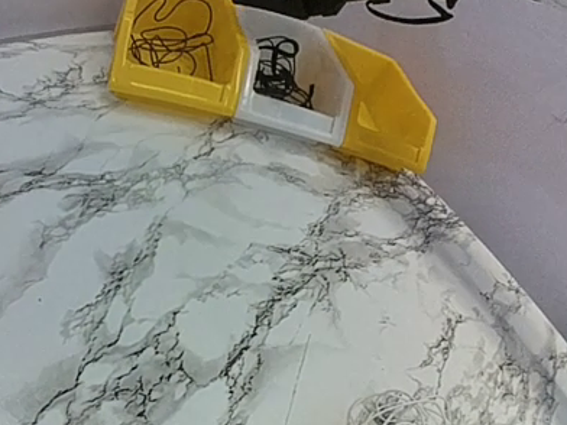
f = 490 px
Between point (129,143) and point (171,35), the one more in the foreground is point (129,143).
Point (368,221) sits 0.484m from the camera.
The estimated depth of point (460,246) from the camera is 0.547m.
distance from point (397,55) to point (368,221) is roughly 0.285m
